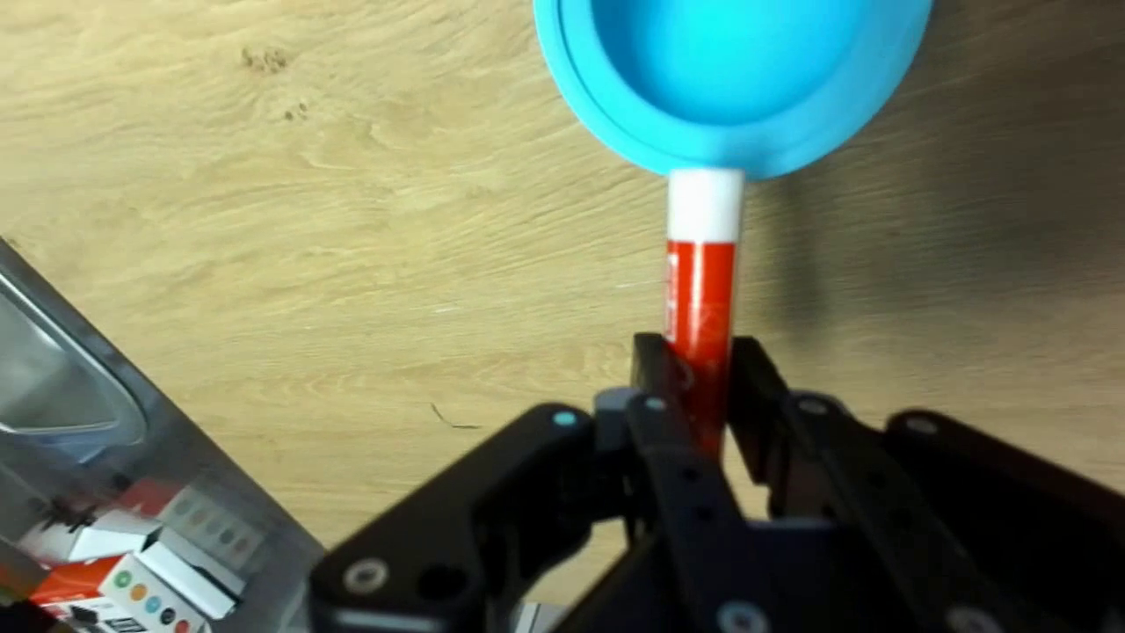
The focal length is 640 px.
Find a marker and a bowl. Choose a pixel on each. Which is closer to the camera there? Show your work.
Marker: pixel (705, 190), depth ≈ 14.7 cm
Bowl: pixel (736, 84), depth ≈ 20.6 cm
Comparison: 14.7 < 20.6
Answer: marker
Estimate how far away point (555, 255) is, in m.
0.322
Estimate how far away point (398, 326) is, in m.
0.395
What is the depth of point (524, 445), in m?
0.111
